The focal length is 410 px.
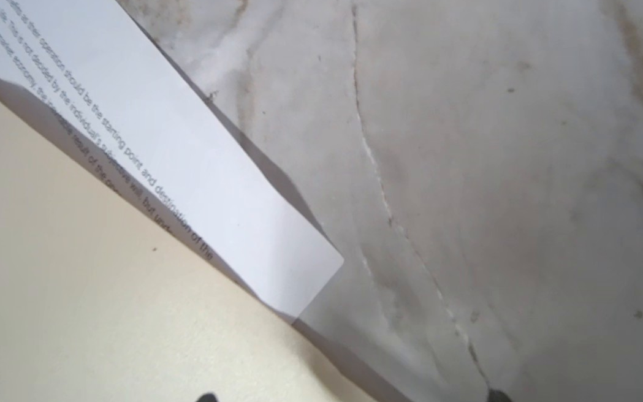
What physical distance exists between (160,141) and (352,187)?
2.56 inches

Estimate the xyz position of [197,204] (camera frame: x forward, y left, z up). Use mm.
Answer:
(130, 38, -1)

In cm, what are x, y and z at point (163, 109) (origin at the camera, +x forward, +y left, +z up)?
(13.4, 5.0, 2.8)

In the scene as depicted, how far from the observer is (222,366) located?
0.13 metres

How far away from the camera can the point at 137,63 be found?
13.8 centimetres

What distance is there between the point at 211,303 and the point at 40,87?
0.10 m

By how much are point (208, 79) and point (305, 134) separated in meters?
0.04

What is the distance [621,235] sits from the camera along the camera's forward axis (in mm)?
89

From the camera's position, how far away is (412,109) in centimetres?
10.5

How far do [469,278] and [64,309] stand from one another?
13.3 centimetres

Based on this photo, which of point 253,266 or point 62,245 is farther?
point 62,245

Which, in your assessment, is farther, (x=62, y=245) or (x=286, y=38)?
(x=62, y=245)

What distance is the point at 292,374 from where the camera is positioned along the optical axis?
11.8 centimetres

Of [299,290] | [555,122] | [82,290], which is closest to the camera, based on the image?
[555,122]

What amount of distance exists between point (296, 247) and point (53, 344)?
0.318 feet

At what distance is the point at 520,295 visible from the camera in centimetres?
9.7

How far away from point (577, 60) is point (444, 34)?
0.03 meters

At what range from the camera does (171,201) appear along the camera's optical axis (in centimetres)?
13.4

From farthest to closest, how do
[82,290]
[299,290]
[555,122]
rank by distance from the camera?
[82,290] → [299,290] → [555,122]

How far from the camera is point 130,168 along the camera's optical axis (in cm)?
14.0

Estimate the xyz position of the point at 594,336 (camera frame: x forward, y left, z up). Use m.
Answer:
(0.091, -0.063, -0.029)

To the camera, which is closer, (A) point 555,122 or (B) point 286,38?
(A) point 555,122

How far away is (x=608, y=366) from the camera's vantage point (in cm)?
9.0
